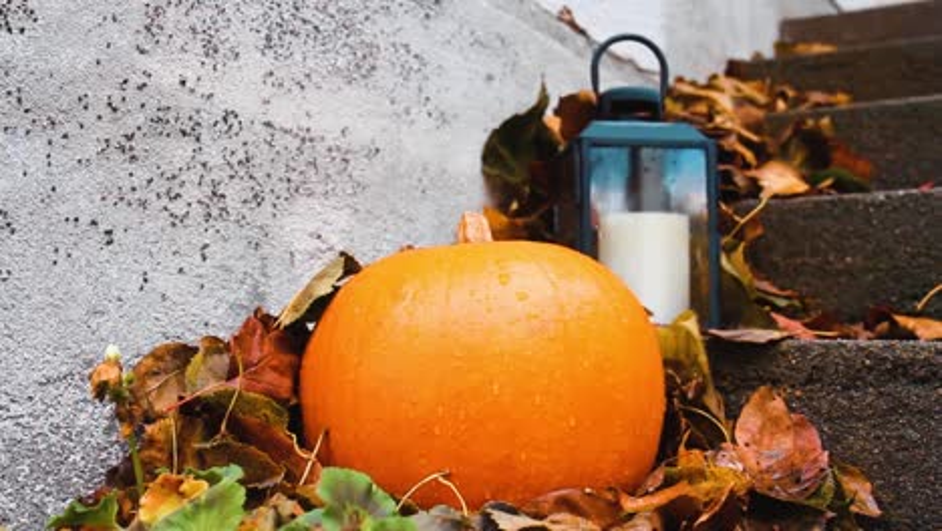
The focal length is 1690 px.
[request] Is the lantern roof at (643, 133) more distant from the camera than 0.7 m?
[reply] yes
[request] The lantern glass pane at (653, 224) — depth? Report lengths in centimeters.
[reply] 149
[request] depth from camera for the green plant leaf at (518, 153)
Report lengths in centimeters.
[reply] 160
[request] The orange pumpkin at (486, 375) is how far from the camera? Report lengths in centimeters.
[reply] 119
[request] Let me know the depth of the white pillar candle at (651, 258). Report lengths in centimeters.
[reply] 148
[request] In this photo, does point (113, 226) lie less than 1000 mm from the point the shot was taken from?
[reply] no
